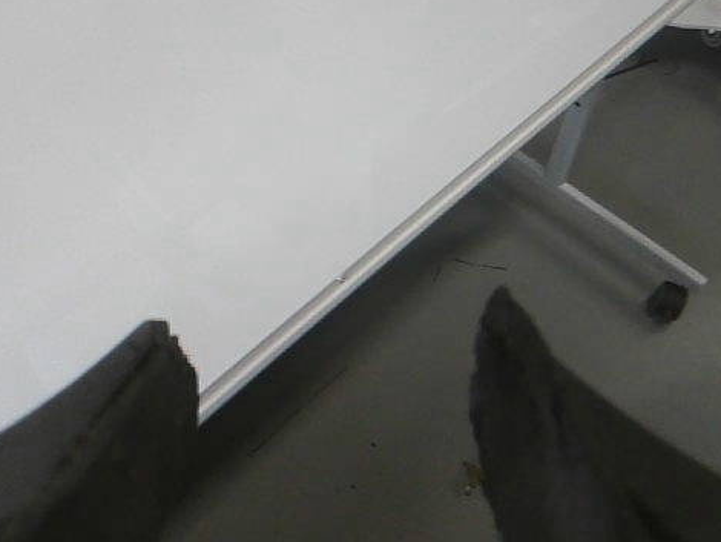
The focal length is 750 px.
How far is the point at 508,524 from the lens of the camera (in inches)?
4.29

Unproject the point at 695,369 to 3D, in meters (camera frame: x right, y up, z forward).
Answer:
(0.527, -0.152, 1.232)

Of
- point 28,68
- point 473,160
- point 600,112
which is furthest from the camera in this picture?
point 600,112

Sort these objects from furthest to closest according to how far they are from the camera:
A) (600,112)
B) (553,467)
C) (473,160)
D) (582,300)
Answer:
1. (600,112)
2. (582,300)
3. (473,160)
4. (553,467)

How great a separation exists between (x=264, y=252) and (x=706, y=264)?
42.38 inches

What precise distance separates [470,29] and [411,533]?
0.78 meters

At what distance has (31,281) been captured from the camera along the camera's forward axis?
396mm

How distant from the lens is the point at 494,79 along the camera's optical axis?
22.06 inches

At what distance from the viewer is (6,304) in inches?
15.43

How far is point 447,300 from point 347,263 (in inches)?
30.39

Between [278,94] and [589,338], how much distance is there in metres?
0.93

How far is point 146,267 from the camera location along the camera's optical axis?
0.43 metres

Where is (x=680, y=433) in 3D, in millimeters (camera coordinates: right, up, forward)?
(477, -240, 1179)

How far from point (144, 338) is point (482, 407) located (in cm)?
5.2

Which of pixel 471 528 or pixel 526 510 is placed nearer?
pixel 526 510

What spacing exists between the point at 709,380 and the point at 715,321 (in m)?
0.11

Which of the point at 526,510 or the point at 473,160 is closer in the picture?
the point at 526,510

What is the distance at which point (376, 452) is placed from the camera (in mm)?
1154

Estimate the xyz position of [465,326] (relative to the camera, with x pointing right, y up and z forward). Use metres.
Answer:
(0.172, -0.089, 1.255)

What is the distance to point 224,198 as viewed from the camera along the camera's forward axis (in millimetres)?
450

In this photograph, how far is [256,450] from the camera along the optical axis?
1152mm

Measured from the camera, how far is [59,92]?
14.79 inches

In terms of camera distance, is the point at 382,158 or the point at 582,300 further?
the point at 582,300
